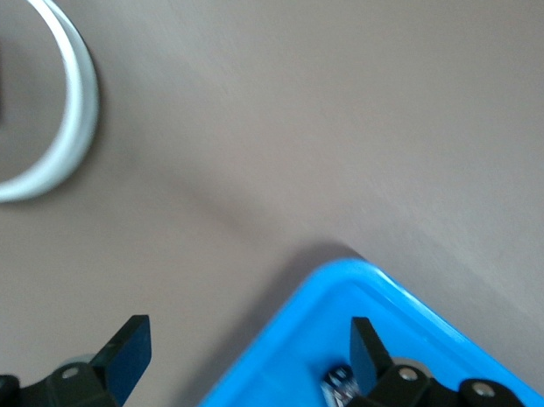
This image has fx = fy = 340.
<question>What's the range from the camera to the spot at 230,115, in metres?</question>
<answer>0.256 m</answer>
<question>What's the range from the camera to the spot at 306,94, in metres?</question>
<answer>0.253 m</answer>
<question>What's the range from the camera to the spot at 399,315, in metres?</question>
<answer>0.266 m</answer>
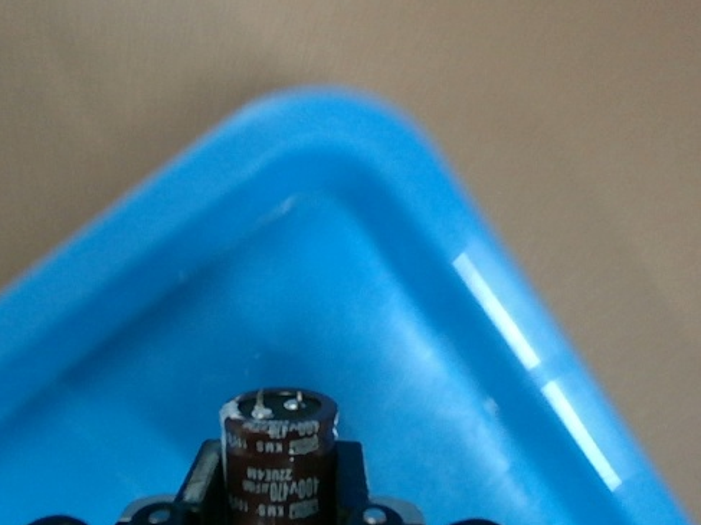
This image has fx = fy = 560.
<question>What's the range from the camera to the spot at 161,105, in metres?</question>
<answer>0.164 m</answer>
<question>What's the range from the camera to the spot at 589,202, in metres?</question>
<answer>0.180 m</answer>
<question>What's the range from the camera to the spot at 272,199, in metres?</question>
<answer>0.160 m</answer>
